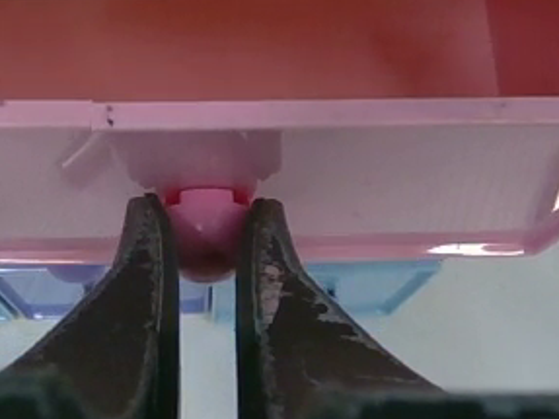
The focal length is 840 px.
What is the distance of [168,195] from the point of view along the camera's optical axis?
5.40 inches

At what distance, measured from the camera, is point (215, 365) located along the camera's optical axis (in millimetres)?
105

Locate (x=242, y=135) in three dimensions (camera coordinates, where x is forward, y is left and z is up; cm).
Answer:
(11.8, 0.5, 1.1)

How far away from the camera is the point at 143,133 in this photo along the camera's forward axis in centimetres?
11.5

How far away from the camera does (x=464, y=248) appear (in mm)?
167

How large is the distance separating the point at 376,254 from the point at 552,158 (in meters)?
0.044

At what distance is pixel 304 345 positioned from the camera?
0.085 m

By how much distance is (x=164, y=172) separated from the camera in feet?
0.421

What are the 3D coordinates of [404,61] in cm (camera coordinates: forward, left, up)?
(17.5, -2.6, 3.1)

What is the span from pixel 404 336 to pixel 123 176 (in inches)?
9.42

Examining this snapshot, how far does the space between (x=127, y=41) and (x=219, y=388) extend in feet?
0.291

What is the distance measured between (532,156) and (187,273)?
0.058 meters

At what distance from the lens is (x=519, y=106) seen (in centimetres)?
12.1

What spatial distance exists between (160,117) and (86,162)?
16 millimetres

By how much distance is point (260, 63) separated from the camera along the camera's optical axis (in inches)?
6.84

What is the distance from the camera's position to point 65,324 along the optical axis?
91 millimetres

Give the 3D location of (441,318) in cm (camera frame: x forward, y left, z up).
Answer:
(35.4, -6.5, -4.3)

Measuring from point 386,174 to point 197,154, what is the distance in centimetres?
3.1
